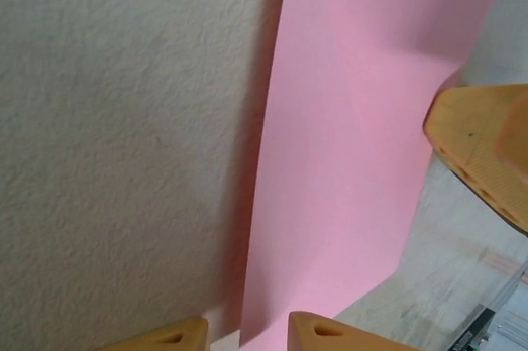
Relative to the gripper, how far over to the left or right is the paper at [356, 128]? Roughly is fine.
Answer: Just about 0.03 m right.
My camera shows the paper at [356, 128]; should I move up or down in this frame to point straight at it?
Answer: Head up to aim at the paper at [356, 128].
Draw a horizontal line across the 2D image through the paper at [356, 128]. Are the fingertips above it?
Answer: No.
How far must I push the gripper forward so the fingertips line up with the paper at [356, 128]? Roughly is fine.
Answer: Something like 0.03 m.
